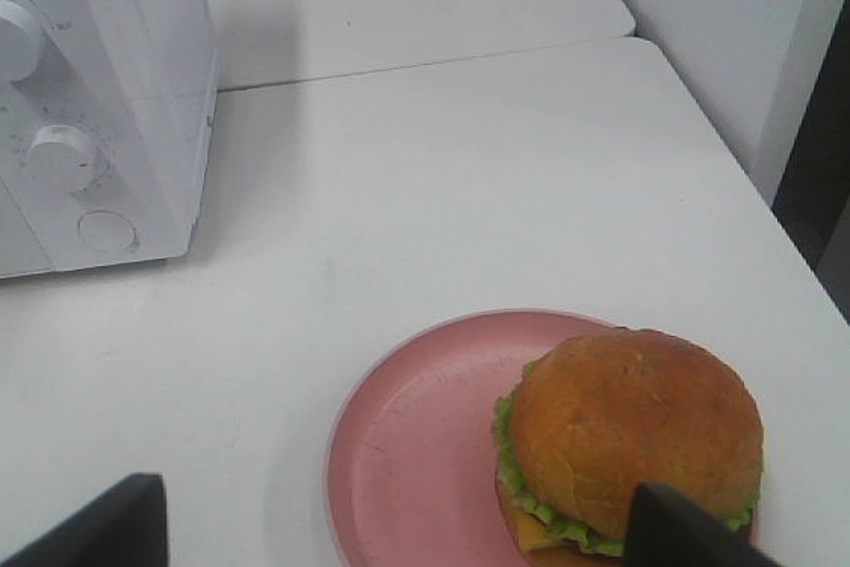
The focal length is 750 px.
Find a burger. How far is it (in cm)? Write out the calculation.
Location: (620, 408)
Opposite edges: (503, 514), (745, 386)
Apparent size = sqrt((745 - 503)^2 + (514 - 386)^2) = 274 px
Real size ≈ 11.9 cm
Depth = focal length * real size / apparent size = 750 * 11.9 / 274 = 32.6 cm
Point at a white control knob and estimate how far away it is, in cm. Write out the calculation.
Location: (65, 159)
Opposite edges: (40, 181), (86, 135)
Apparent size = sqrt((86 - 40)^2 + (181 - 135)^2) = 65 px
Real size ≈ 3.9 cm
Depth = focal length * real size / apparent size = 750 * 3.9 / 65 = 45.0 cm
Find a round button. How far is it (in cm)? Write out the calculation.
Location: (103, 230)
Opposite edges: (79, 231), (135, 231)
Apparent size = 135 - 79 = 56 px
Real size ≈ 3.6 cm
Depth = focal length * real size / apparent size = 750 * 3.6 / 56 = 48.2 cm
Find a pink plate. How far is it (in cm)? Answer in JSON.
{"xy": [422, 537], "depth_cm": 37.3}
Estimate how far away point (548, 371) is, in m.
0.332
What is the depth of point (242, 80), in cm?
69.6
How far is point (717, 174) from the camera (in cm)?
54.4
